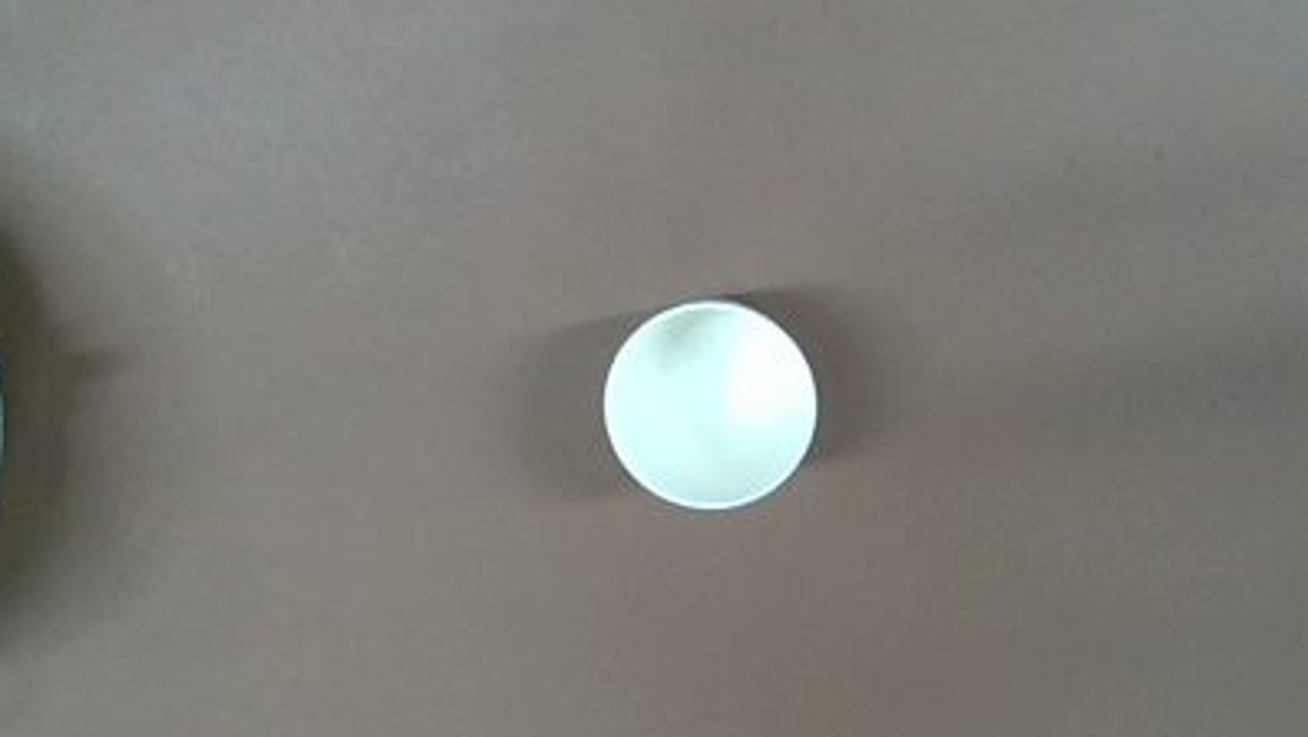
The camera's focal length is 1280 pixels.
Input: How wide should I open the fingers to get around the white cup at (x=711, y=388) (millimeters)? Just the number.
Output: 82
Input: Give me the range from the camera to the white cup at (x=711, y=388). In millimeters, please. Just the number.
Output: 502
